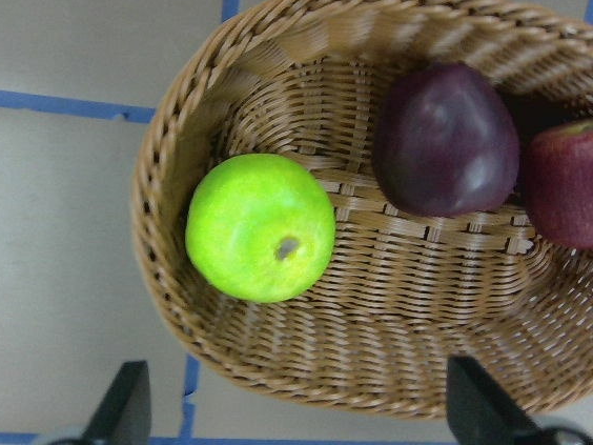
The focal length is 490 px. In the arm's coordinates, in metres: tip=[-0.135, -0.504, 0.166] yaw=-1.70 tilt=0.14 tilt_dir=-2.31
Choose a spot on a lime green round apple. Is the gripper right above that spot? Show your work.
Lime green round apple: pixel (262, 221)
Going straight down, the gripper lands at: (261, 270)
Error right in the image ≈ 0.002 m
Error up in the image ≈ 0.026 m
Image right, in the arm's axes = (cos(yaw), sin(yaw)) = (cos(-1.70), sin(-1.70)) = (-0.129, -0.992)
Image up, in the arm's axes = (-sin(yaw), cos(yaw)) = (0.992, -0.129)
Move = error right × image right + error up × image up = 0.002 × (-0.129, -0.992) + 0.026 × (0.992, -0.129) = (0.026, -0.005) m
Target = tip + move = (-0.135, -0.504) + (0.026, -0.005) = (-0.109, -0.509) m
Distance to move = √(0.026² + (-0.005)²) = 0.026 m
Lined up (within 0.02 m)? 0.026 ≥ 0.02, so no
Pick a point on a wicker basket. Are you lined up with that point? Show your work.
Wicker basket: pixel (290, 79)
Going straight down, the gripper lands at: (261, 270)
Error right in the image ≈ 0.027 m
Error up in the image ≈ 0.098 m
Image right, in the arm's axes = (cos(yaw), sin(yaw)) = (cos(-1.70), sin(-1.70)) = (-0.129, -0.992)
Image up, in the arm's axes = (-sin(yaw), cos(yaw)) = (0.992, -0.129)
Move = error right × image right + error up × image up = 0.027 × (-0.129, -0.992) + 0.098 × (0.992, -0.129) = (0.094, -0.039) m
Target = tip + move = (-0.135, -0.504) + (0.094, -0.039) = (-0.041, -0.543) m
Distance to move = √(0.094² + (-0.039)²) = 0.102 m
Lined up (within 0.02 m)? 0.102 ≥ 0.02, so no
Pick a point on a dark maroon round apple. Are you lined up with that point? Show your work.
Dark maroon round apple: pixel (447, 137)
Going straight down, the gripper lands at: (261, 270)
Error right in the image ≈ 0.096 m
Error up in the image ≈ 0.066 m
Image right, in the arm's axes = (cos(yaw), sin(yaw)) = (cos(-1.70), sin(-1.70)) = (-0.129, -0.992)
Image up, in the arm's axes = (-sin(yaw), cos(yaw)) = (0.992, -0.129)
Move = error right × image right + error up × image up = 0.096 × (-0.129, -0.992) + 0.066 × (0.992, -0.129) = (0.053, -0.104) m
Target = tip + move = (-0.135, -0.504) + (0.053, -0.104) = (-0.082, -0.608) m
Distance to move = √(0.053² + (-0.104)²) = 0.117 m
Lined up (within 0.02 m)? 0.117 ≥ 0.02, so no
